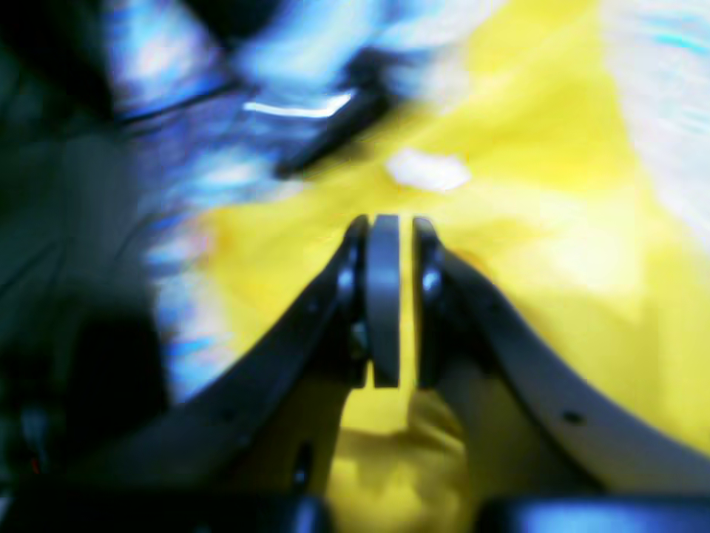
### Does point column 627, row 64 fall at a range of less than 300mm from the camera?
Yes

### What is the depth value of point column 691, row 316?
~168mm

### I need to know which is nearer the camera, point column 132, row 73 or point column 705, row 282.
Point column 705, row 282

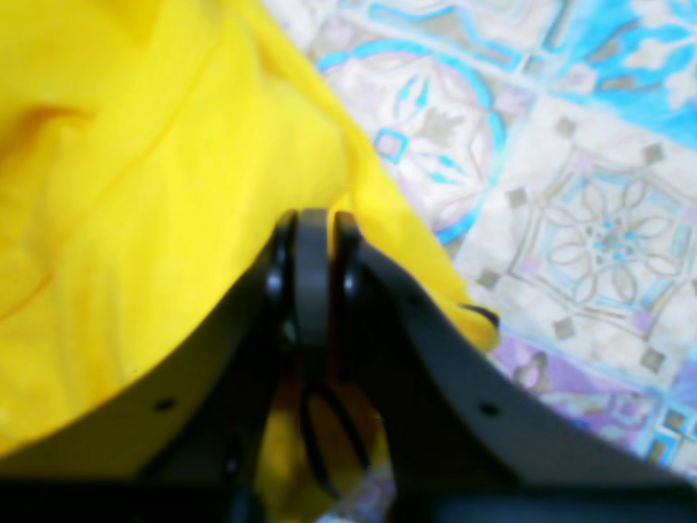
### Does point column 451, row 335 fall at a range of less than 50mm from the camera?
No

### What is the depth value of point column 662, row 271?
~150mm

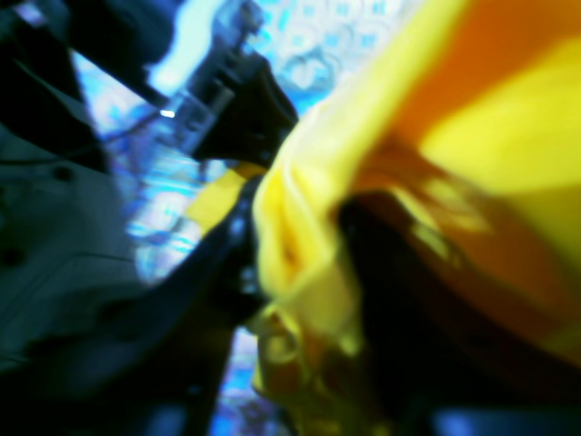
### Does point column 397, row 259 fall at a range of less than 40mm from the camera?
No

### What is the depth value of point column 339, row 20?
~238mm

